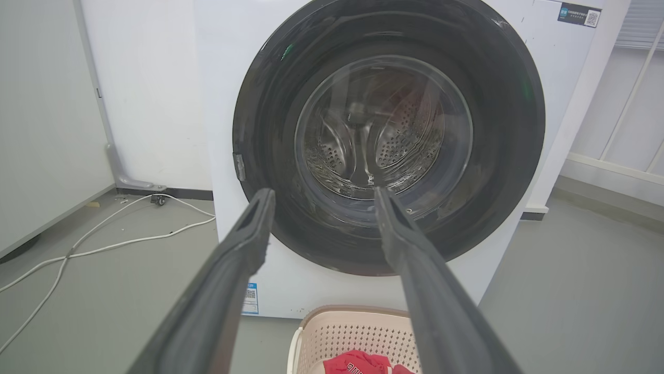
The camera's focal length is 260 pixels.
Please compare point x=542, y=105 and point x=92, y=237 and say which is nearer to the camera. point x=542, y=105
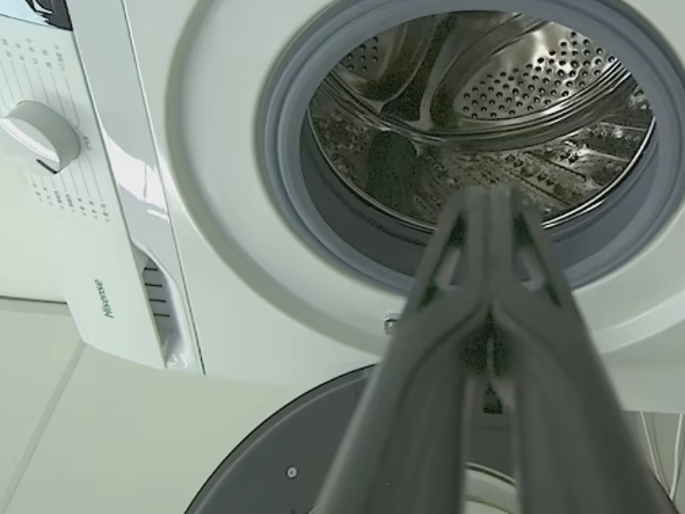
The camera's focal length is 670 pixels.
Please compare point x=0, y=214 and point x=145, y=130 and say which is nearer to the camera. point x=145, y=130
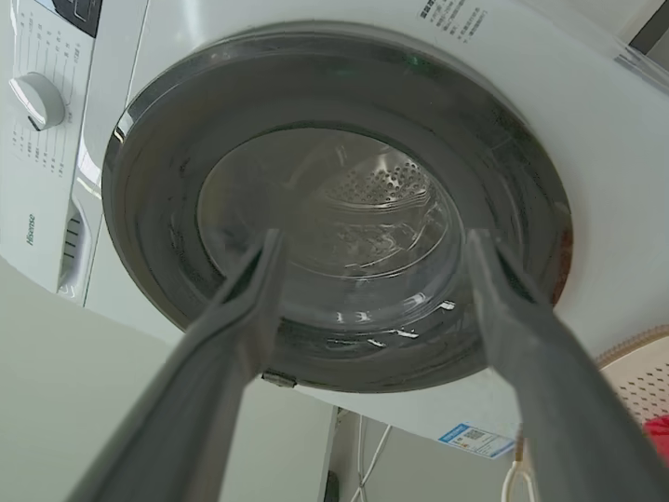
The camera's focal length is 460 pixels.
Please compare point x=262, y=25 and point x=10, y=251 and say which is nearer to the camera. point x=262, y=25
